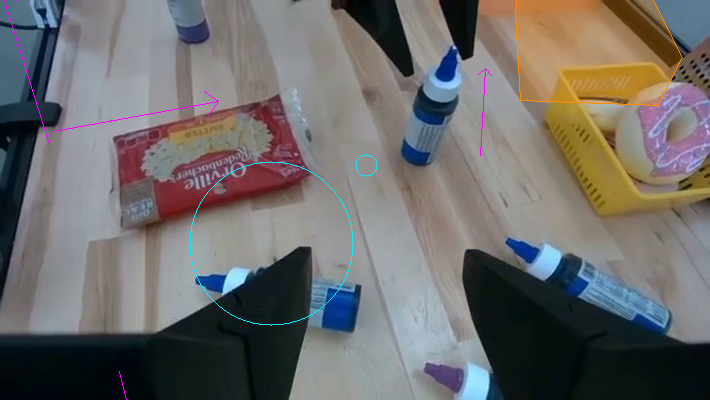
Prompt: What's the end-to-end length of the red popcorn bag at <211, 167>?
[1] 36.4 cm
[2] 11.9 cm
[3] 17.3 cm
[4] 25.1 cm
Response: [3]

